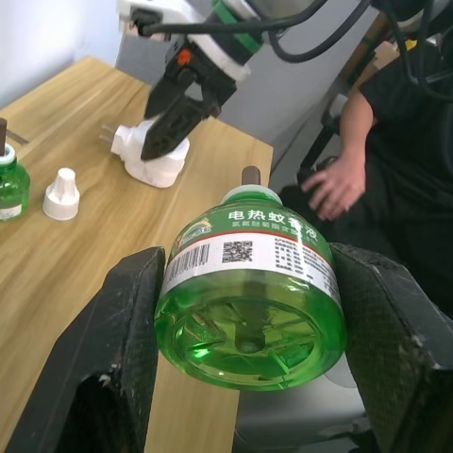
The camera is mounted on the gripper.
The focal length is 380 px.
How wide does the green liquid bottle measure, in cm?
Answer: Around 3.9 centimeters
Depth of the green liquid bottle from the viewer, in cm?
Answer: Around 7.1 centimeters
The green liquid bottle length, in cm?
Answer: Around 5.5 centimeters
